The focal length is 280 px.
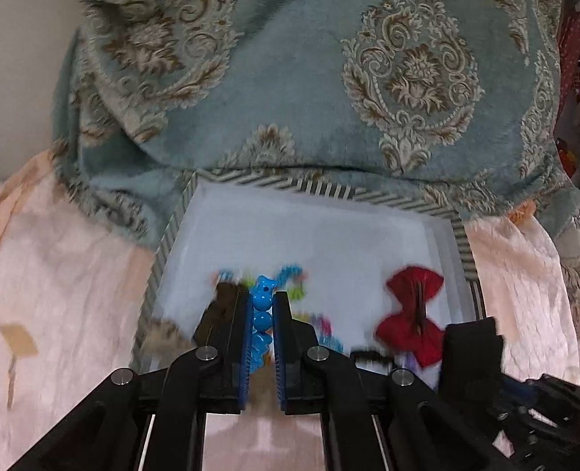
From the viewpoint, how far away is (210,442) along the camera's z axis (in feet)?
0.552

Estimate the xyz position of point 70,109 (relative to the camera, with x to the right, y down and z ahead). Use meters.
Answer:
(-0.271, -0.158, 0.233)

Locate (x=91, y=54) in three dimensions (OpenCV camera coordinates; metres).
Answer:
(-0.185, -0.175, 0.167)

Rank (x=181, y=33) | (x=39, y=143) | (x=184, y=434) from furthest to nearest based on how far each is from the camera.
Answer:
(x=39, y=143)
(x=181, y=33)
(x=184, y=434)

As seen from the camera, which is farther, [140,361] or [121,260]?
[121,260]

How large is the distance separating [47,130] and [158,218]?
0.310m

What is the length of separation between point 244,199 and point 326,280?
12.9 centimetres

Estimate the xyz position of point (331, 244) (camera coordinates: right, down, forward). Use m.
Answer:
(0.045, 0.010, 0.296)

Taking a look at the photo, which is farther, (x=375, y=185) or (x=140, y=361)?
(x=375, y=185)

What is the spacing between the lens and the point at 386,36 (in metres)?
0.241

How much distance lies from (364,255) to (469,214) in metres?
0.179

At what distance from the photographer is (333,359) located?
0.259 feet

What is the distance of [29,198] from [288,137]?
39.2 centimetres

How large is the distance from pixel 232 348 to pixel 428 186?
35.5 cm

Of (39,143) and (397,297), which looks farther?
(39,143)

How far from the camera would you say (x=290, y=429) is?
18.6 centimetres

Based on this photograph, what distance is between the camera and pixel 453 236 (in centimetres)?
30.9

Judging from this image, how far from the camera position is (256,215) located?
0.989 feet

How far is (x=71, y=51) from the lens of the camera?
0.629ft

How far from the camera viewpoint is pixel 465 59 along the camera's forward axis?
0.253 m

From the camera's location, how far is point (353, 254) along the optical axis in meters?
0.293

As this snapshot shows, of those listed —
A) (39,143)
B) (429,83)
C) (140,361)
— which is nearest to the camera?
(140,361)

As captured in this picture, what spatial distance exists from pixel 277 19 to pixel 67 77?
26.6 centimetres
